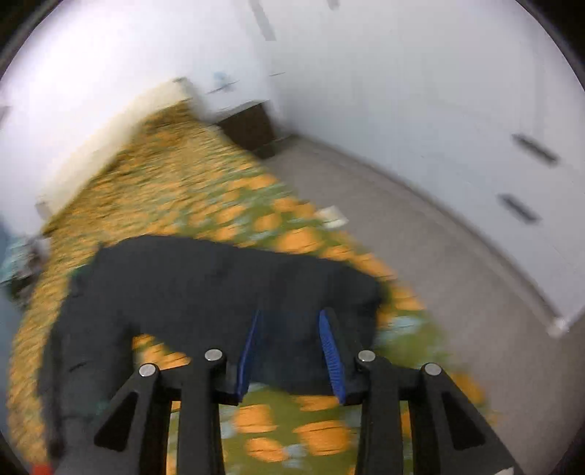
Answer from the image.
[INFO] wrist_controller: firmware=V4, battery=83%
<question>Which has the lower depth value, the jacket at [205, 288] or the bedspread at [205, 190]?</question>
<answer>the jacket</answer>
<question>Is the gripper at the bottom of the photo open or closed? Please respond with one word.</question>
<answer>Open</answer>
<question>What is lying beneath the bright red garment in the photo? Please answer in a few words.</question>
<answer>The garment is dark, not red; patterned fabric lies beneath.</answer>
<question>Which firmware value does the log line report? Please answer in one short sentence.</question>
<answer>The reported firmware value is V4.</answer>
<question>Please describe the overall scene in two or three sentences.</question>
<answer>A dark garment is spread out over fabric with a yellow, orange and green pattern. A plain grey surface occupies the right side of the view, and the background is blurred. Black gripper fingers extend into view from the bottom edge.</answer>
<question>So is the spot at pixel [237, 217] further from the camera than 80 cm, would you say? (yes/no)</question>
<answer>no</answer>
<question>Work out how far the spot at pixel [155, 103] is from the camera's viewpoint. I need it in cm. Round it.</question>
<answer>around 112 cm</answer>
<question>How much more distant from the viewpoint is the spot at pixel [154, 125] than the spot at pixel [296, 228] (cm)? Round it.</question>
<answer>around 86 cm</answer>
